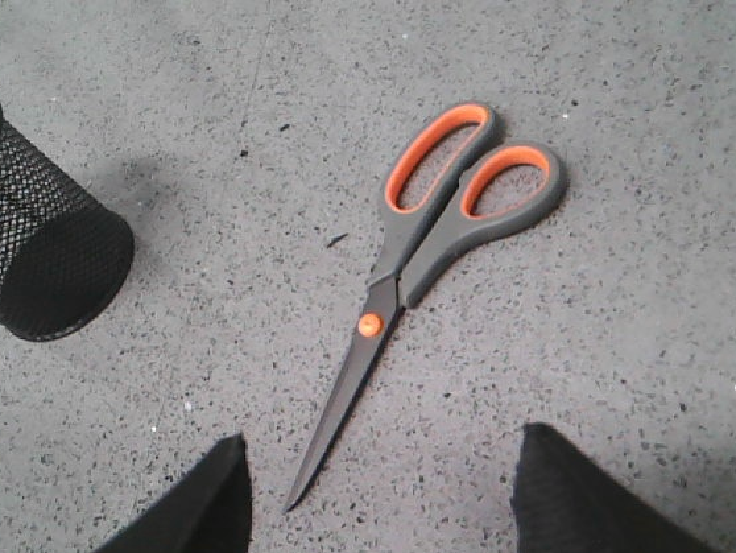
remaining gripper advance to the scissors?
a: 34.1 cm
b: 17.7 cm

b

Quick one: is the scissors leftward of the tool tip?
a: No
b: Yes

a

